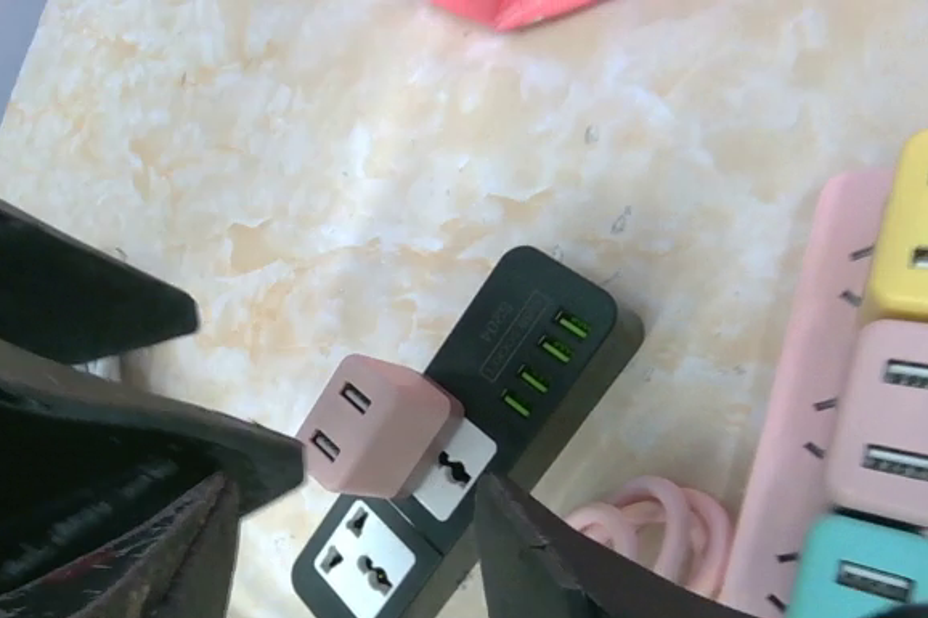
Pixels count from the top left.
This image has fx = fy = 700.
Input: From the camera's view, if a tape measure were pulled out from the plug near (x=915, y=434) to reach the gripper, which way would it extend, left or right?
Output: left
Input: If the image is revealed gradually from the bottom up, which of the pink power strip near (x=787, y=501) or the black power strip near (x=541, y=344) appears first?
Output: the pink power strip
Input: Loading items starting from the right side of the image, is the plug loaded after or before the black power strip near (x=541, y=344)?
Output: before
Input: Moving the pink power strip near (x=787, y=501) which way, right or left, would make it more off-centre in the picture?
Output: right
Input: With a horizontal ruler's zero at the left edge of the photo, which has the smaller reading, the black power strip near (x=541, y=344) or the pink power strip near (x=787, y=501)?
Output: the black power strip
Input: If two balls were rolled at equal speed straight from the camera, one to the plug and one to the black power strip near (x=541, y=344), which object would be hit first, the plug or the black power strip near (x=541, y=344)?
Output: the plug
